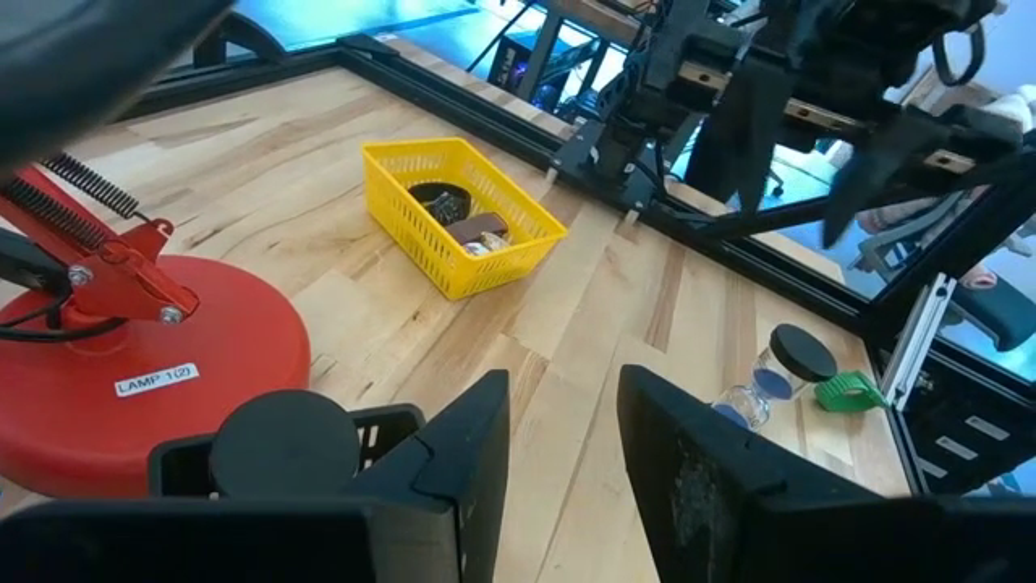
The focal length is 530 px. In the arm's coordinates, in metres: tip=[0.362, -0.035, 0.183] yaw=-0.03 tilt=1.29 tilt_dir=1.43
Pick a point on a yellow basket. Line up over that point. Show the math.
Yellow basket: at (405, 164)
Spot straight below the gripper: below the image
Gap right in the image ≈ -0.070 m
Gap up in the image ≈ 0.364 m
Image right, in the arm's axes = (cos(yaw), sin(yaw)) = (cos(-0.03), sin(-0.03)) = (1.000, -0.030)
Image up, in the arm's axes = (-sin(yaw), cos(yaw)) = (0.030, 1.000)
Move = gap right × image right + gap up × image up = -0.070 × (1.000, -0.030) + 0.364 × (0.030, 1.000) = (-0.059, 0.366) m
Goal = tip + move = (0.362, -0.035) + (-0.059, 0.366) = (0.303, 0.331) m
Length of the move = √((-0.059)² + 0.366²) = 0.371 m
Lined up before the move (within 0.02 m)? 0.371 ≥ 0.02, so no
